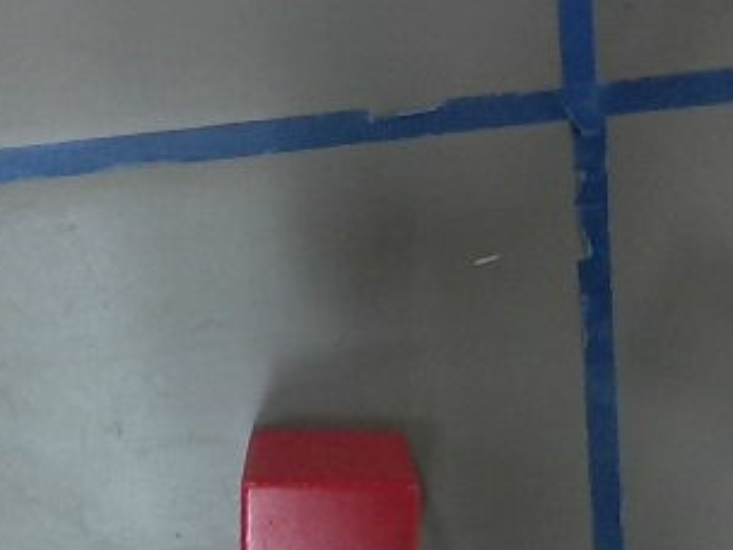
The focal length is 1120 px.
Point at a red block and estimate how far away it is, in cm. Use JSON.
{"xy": [329, 495], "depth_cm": 30.4}
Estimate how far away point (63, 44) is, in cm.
32.4
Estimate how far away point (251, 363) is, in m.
0.35
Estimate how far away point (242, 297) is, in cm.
34.1
